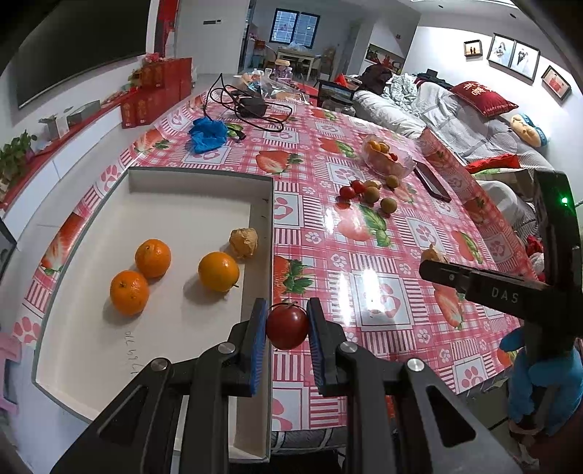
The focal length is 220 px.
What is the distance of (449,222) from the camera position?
0.369 m

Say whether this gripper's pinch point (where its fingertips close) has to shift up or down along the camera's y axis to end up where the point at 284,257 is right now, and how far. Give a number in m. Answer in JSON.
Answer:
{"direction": "up", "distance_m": 0.025}

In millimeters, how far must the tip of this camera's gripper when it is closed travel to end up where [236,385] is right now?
69

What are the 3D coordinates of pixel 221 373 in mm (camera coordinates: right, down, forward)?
(-22, 43, 65)

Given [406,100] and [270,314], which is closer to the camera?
[270,314]

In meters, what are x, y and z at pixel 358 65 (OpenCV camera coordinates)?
(1.562, -3.951, 3.430)

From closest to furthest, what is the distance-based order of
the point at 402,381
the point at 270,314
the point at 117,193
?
the point at 402,381
the point at 270,314
the point at 117,193

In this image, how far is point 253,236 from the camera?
218 millimetres

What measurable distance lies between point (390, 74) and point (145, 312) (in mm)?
3261

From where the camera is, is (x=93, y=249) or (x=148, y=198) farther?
(x=148, y=198)

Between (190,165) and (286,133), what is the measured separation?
0.236 meters

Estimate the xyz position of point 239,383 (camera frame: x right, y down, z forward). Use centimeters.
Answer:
(-1.6, 4.6, 6.5)

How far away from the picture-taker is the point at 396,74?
2193 mm

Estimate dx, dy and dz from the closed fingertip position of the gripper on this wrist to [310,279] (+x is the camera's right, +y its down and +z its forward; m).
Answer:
(0.025, -0.003, 0.097)

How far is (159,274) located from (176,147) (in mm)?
285

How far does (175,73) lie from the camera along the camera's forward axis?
1.694 metres

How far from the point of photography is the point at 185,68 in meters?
1.839

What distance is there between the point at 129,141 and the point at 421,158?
1.962 meters

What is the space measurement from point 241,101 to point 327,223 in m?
0.409

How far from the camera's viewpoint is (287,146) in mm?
408

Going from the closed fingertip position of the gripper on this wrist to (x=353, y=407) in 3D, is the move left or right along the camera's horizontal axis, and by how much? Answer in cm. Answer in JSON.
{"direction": "right", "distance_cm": 2.0}

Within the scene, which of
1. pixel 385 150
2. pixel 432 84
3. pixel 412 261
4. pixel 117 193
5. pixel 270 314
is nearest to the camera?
pixel 270 314

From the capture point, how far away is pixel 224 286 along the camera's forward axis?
18.2 cm

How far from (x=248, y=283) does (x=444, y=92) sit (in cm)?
269.6

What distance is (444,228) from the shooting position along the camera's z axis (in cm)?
35.2

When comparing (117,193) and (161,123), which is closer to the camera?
(117,193)

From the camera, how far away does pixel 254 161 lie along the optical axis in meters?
0.352
